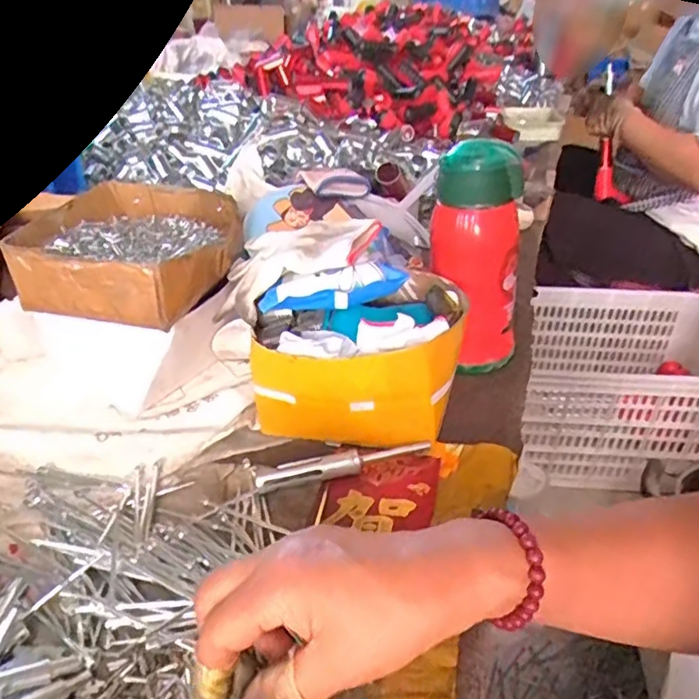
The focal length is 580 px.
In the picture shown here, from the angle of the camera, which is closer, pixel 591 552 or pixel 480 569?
pixel 480 569

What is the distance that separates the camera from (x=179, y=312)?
0.475 metres

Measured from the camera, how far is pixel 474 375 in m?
0.565

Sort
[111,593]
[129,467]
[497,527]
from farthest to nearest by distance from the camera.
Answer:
[129,467] → [111,593] → [497,527]

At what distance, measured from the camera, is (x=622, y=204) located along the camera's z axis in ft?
4.412

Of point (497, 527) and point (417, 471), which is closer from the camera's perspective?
point (497, 527)

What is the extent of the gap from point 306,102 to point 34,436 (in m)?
0.941

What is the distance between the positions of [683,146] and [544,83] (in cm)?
60.9

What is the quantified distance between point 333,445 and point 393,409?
2.67 inches

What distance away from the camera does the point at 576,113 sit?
122.0 centimetres

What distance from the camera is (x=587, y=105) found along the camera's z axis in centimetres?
116.9

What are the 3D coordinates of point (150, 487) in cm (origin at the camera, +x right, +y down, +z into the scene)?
(-15.6, 10.8, 44.9)

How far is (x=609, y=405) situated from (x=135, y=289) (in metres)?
0.940

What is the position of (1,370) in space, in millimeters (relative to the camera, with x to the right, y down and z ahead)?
(-357, 21, 588)

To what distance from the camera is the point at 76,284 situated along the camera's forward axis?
18.14 inches

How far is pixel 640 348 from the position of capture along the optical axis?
1.428 m

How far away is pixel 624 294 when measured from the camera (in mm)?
1329

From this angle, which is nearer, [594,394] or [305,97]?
[594,394]

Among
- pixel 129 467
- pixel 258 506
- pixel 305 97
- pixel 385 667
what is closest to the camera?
pixel 385 667

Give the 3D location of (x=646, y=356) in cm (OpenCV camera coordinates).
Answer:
(74.2, 1.9, 144.6)

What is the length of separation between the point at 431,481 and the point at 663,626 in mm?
169

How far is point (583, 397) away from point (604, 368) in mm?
400

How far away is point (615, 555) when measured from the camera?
317 mm
